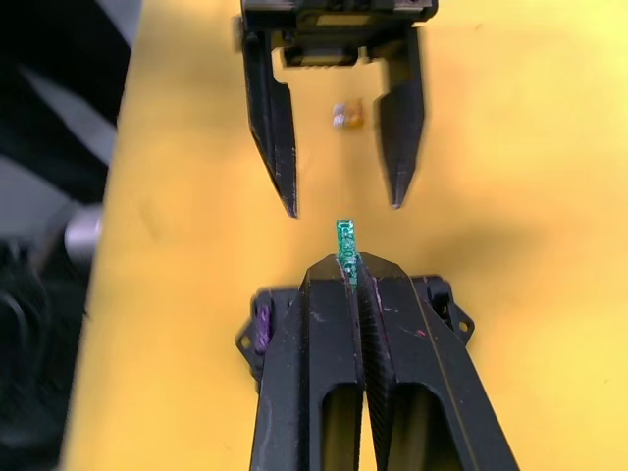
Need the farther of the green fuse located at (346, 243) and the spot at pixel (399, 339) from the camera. I'd go with the green fuse located at (346, 243).
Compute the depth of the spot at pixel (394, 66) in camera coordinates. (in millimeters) The spot at pixel (394, 66) sits about 165 mm away.
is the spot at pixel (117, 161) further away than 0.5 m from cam No
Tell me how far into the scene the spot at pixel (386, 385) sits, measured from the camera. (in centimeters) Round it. 6 cm or so.
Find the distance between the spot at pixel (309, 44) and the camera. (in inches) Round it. The camera is 7 in from the spot at pixel (309, 44).
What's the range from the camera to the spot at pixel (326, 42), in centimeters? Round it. I'd say 17 cm.
